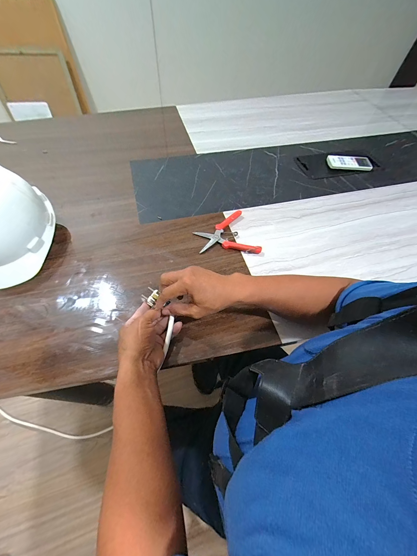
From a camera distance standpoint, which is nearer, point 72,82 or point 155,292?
point 155,292

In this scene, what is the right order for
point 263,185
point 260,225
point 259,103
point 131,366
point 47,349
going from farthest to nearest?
point 259,103, point 263,185, point 260,225, point 47,349, point 131,366

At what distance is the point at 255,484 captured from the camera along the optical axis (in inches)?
7.74

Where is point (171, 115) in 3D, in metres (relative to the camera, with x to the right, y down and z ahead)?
(-0.152, -0.670, 0.916)

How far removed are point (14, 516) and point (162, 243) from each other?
3.879 ft

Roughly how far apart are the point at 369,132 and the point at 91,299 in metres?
1.170

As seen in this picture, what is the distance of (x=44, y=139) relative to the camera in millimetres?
782

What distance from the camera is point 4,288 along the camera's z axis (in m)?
0.464

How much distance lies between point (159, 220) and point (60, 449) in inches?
41.15

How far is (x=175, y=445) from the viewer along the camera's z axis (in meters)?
0.530

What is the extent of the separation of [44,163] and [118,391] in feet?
2.526

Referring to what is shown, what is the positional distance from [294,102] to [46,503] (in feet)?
6.499

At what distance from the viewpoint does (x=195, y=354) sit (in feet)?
1.353

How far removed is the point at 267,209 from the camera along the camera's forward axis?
636 mm

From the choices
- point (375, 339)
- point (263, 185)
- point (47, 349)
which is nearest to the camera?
point (375, 339)

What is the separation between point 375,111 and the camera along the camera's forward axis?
990mm

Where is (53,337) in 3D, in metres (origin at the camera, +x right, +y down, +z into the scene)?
(-0.291, 0.111, 0.415)

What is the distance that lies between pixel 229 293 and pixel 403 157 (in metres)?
0.913

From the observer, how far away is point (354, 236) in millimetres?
593

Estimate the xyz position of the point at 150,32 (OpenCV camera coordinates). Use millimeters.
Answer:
(-511, -2139, 1943)

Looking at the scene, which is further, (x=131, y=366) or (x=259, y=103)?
(x=259, y=103)

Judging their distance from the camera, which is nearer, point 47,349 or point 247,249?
point 47,349

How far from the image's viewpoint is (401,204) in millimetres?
676
